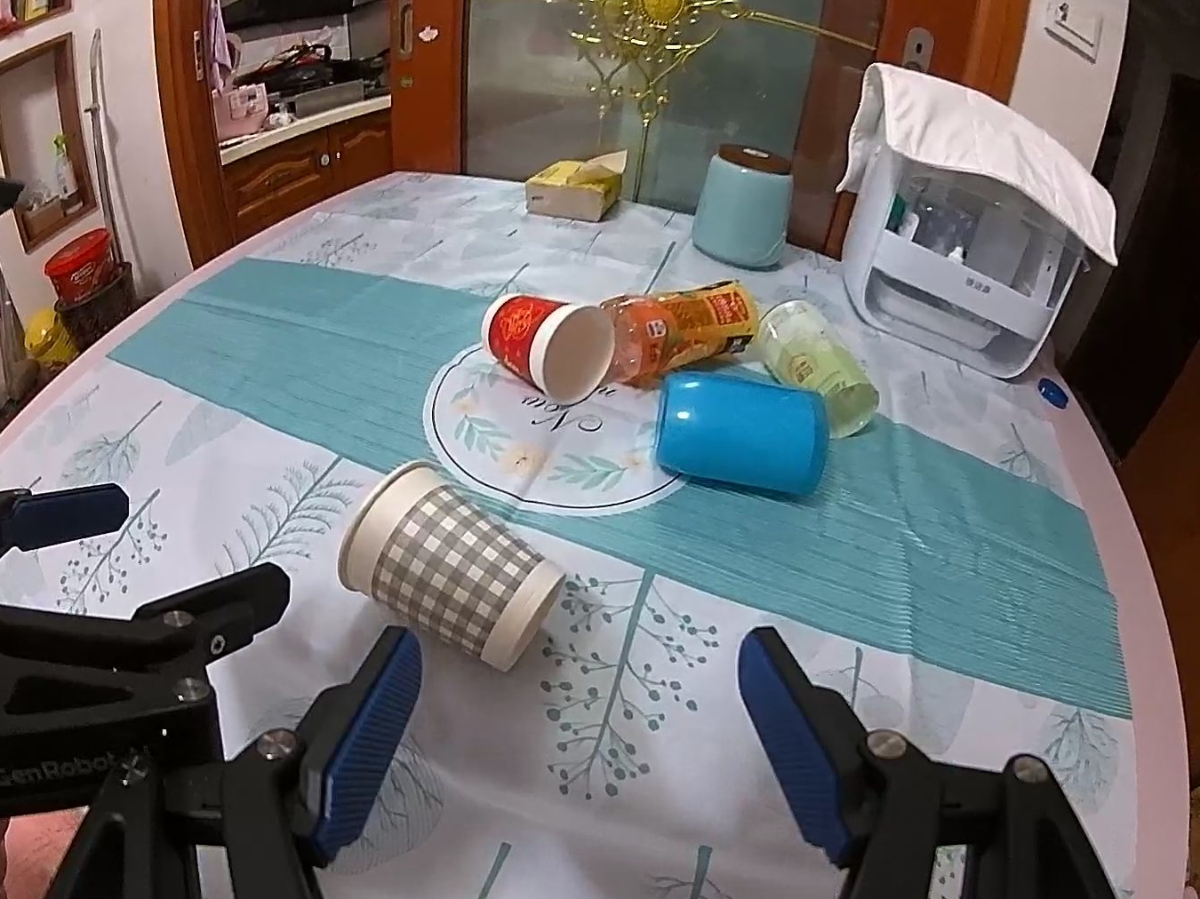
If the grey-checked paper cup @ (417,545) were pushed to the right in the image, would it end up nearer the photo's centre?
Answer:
Yes
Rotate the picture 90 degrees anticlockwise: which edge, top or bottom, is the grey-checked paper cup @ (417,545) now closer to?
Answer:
Bottom
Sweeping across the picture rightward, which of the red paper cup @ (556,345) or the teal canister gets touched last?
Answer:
The teal canister
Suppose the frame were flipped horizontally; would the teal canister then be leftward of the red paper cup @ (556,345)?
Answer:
Yes
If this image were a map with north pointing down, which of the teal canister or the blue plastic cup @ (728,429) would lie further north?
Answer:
The blue plastic cup
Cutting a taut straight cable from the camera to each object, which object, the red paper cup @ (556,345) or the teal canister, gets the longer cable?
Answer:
The teal canister
